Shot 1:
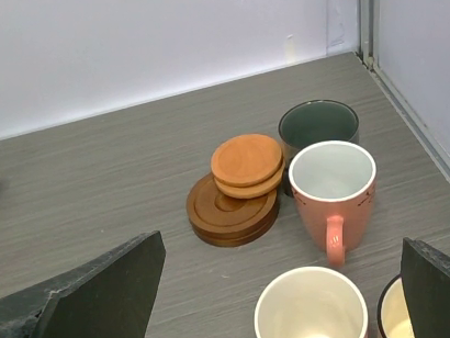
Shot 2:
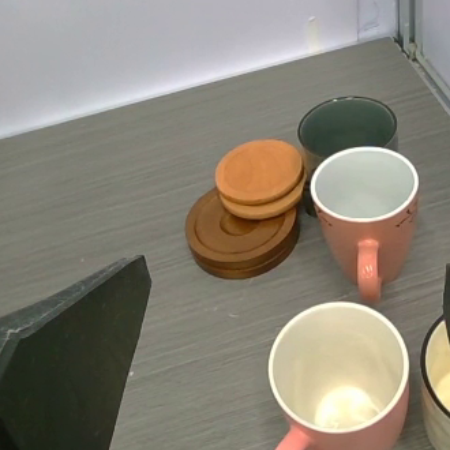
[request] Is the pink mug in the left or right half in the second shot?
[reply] right
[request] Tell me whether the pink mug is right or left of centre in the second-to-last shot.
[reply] right
